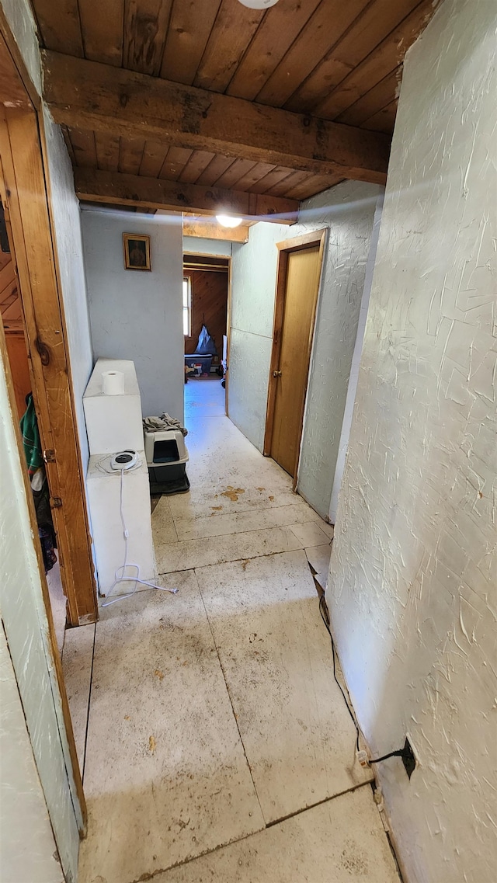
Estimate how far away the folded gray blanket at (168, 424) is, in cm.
309.8
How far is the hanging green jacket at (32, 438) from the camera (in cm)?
159.4
